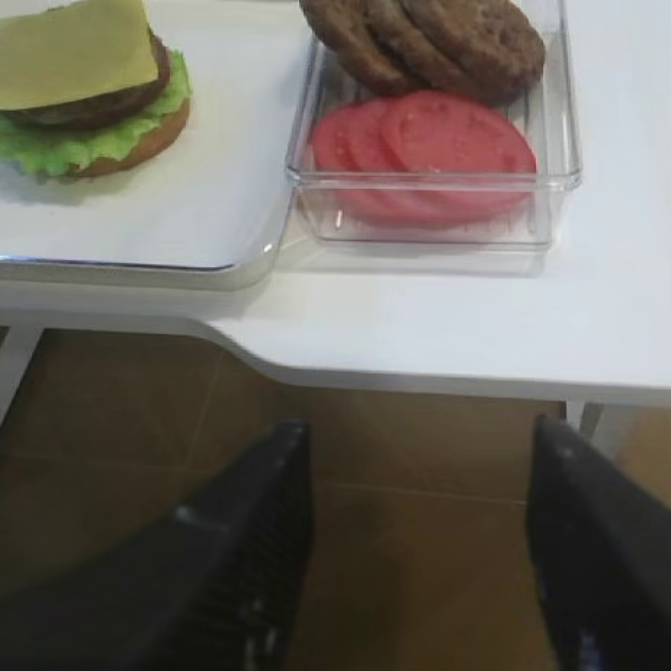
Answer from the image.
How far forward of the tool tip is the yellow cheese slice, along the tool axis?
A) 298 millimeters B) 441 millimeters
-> A
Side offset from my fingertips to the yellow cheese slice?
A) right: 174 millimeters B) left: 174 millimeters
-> B
